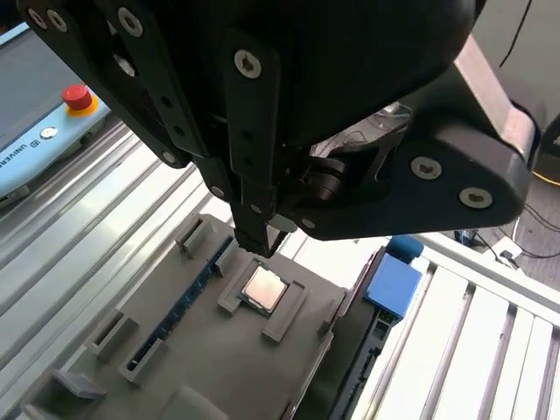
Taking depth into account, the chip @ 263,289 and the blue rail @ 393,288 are 16.4 cm apart.
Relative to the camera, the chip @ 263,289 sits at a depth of 31.2 cm.
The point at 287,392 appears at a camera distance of 27.5 cm.
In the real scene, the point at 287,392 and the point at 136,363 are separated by 12.0 cm, point to point.
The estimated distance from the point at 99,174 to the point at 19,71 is 18.6 cm.
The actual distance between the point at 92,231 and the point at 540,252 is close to 150.0 cm.
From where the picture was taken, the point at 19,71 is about 43.5 cm away.
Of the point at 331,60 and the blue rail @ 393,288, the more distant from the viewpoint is the blue rail @ 393,288.
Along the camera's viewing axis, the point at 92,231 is 35.8 cm out.
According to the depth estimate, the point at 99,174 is 39.7 cm from the camera.
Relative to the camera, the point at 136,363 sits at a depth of 26.6 cm.
